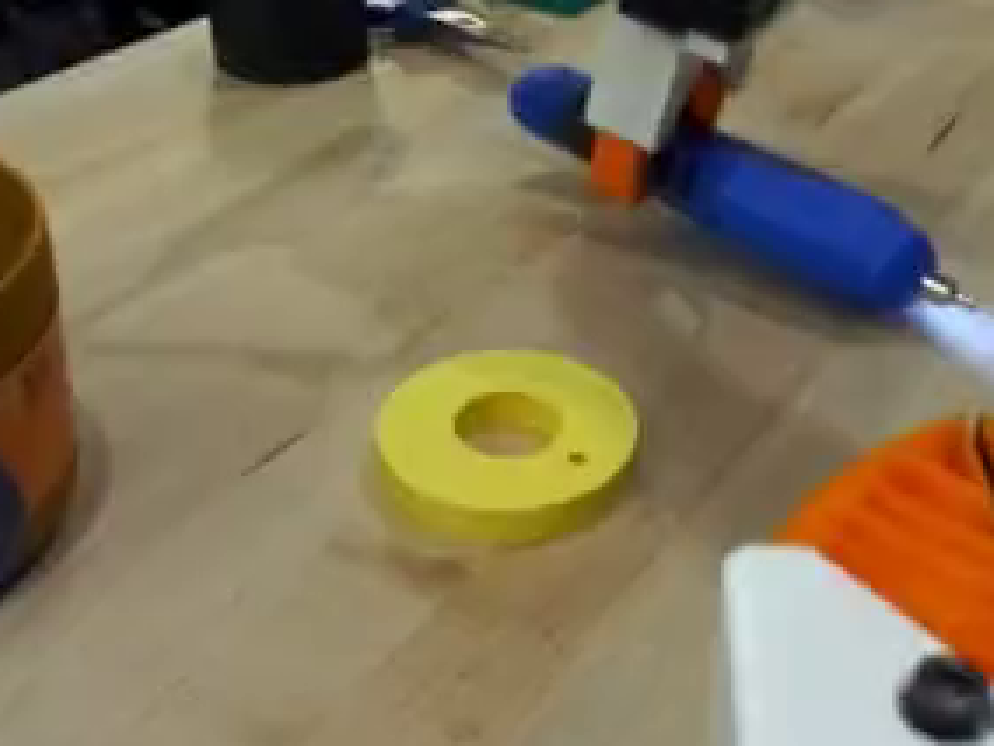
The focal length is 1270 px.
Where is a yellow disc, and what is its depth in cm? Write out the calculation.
Pixel: (509, 425)
Edge pixels: (379, 446), (635, 446)
Size in the image = 635 - 379 = 256 px
Actual size ≈ 8.5 cm
Distance = focal length × actual size / size in the image = 1270 × 8.5 / 256 = 42.2 cm
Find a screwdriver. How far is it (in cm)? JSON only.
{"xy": [789, 215], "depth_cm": 52.3}
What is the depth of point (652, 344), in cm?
50.5
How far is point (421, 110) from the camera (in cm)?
67.0
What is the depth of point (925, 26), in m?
0.815
